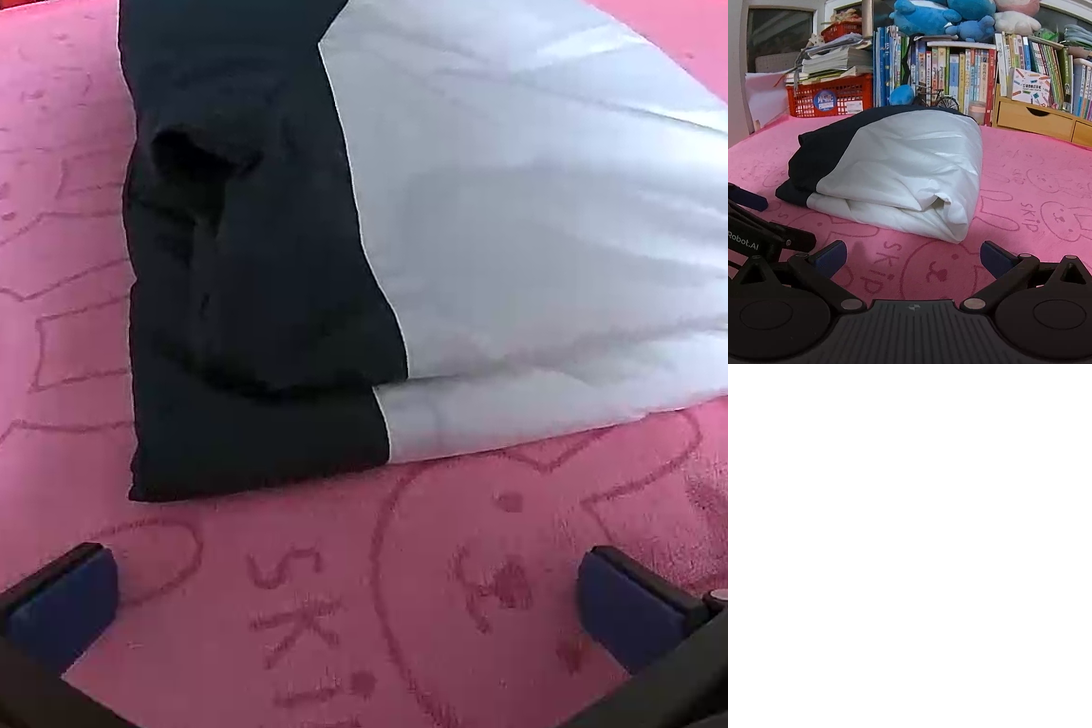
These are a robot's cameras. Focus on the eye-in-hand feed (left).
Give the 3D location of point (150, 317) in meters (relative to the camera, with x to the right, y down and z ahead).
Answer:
(-0.053, -0.012, 0.171)

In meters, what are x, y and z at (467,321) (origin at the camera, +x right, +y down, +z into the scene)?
(0.024, -0.010, 0.164)

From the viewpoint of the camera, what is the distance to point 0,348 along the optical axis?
0.624 ft

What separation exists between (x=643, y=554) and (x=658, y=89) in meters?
0.162

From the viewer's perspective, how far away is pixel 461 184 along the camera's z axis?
188 millimetres

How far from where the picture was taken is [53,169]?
0.261 metres

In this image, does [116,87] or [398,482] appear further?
[116,87]

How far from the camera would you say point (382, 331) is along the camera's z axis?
0.159m

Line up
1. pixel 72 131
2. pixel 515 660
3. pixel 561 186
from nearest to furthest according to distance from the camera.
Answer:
pixel 515 660, pixel 561 186, pixel 72 131

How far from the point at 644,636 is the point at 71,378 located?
153mm

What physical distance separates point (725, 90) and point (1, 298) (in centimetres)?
39.4

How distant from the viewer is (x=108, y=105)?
0.303 meters

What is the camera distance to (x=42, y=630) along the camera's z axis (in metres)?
0.101

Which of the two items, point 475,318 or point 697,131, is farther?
point 697,131

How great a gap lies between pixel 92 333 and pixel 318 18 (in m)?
0.124

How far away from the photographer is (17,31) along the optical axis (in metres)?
0.391

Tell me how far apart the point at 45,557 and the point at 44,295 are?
3.74 inches

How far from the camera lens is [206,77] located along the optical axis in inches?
7.27

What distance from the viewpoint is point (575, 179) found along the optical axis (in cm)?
18.5

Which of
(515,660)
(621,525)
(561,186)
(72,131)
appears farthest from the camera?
(72,131)

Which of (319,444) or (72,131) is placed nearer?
(319,444)

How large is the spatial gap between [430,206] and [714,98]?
132mm

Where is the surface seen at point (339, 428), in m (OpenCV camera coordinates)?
(-0.005, 0.014, 0.155)
